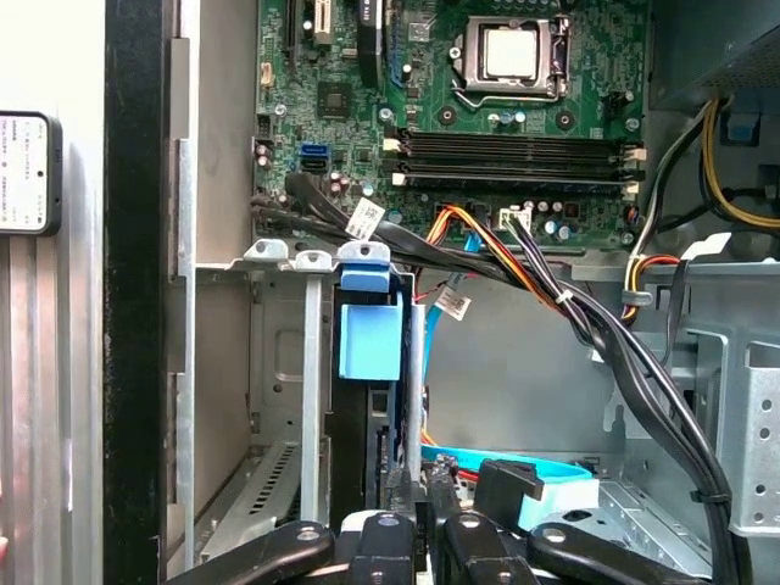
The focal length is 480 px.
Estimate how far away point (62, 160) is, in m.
0.314
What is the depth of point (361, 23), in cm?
23.3
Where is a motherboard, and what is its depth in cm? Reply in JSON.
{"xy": [496, 109], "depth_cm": 30.3}
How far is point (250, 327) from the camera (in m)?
0.319
